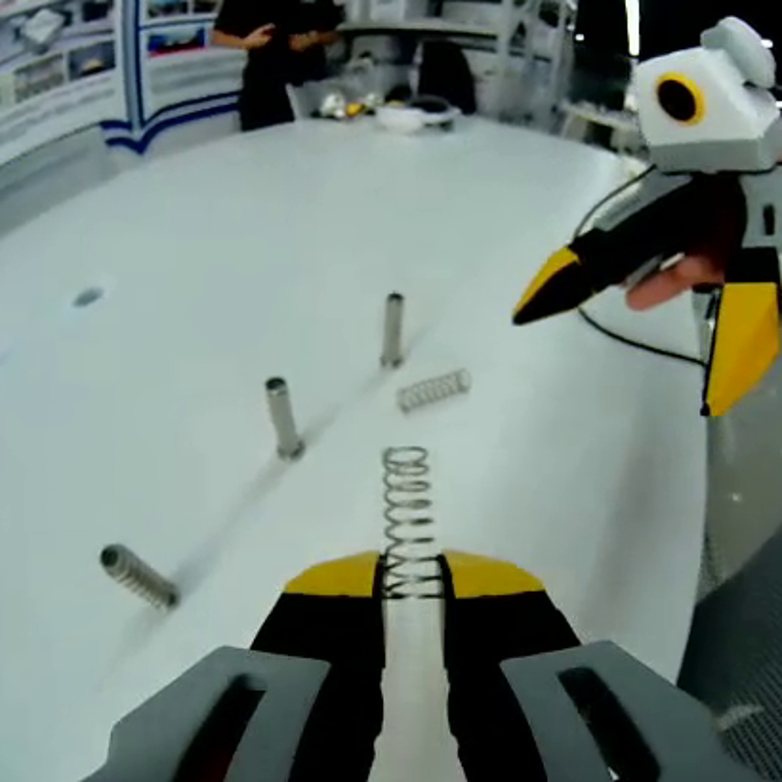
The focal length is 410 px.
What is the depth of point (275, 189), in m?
0.595
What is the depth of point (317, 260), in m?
0.416
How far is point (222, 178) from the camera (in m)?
0.651
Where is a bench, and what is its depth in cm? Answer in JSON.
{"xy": [168, 201], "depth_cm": 56.7}
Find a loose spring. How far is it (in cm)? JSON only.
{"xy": [433, 391], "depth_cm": 27.7}
